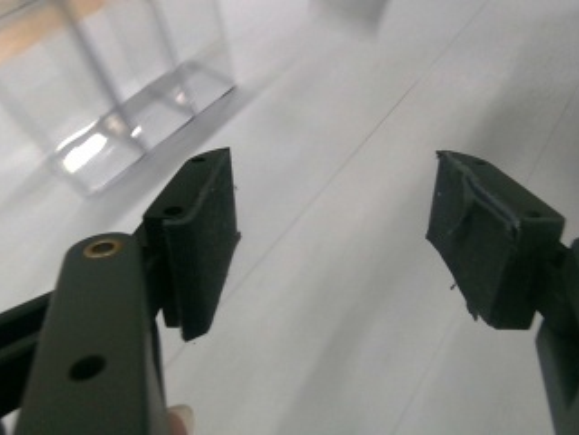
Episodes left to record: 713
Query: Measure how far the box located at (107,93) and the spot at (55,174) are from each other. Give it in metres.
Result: I get 0.075 meters.
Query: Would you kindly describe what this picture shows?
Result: Two dark gripper jaws are seen over a pale surface with faint lines, with a clear, see-through container at the upper left and a blurry grey shape at the top.
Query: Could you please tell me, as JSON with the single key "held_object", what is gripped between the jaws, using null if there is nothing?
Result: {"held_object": null}
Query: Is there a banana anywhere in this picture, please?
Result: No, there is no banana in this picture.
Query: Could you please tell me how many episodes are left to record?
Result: There are 713 episodes left to record.
